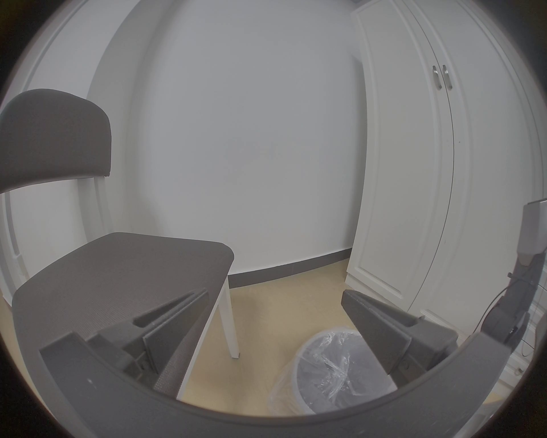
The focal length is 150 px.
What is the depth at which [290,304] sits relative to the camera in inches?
25.93

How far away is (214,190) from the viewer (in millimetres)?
587

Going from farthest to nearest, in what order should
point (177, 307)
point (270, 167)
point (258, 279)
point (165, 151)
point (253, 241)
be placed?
point (258, 279) → point (253, 241) → point (270, 167) → point (165, 151) → point (177, 307)

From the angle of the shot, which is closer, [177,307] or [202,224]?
[177,307]

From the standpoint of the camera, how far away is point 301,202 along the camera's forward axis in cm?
77.0

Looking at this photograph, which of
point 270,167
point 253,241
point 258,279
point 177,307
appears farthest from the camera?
point 258,279

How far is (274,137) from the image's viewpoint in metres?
0.620

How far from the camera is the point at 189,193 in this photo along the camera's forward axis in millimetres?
549

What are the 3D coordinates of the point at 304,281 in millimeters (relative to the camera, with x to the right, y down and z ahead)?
(184, 368, 831)

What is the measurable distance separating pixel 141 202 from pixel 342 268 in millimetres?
1211

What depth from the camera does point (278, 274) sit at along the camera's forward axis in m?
0.840

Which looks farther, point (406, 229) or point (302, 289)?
point (302, 289)

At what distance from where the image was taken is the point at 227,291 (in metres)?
0.305

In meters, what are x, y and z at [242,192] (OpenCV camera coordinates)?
(-0.140, -0.119, 0.638)

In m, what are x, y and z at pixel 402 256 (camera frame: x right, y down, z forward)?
(0.537, 0.153, 0.482)

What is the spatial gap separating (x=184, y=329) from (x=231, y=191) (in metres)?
0.600

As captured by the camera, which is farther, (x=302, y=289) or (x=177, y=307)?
(x=302, y=289)

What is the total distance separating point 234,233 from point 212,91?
0.639 meters

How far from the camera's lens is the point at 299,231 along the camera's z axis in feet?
2.677

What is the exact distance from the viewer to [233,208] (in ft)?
2.102

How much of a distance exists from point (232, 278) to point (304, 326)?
0.425 meters

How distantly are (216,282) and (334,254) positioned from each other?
0.972m

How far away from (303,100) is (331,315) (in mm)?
1059
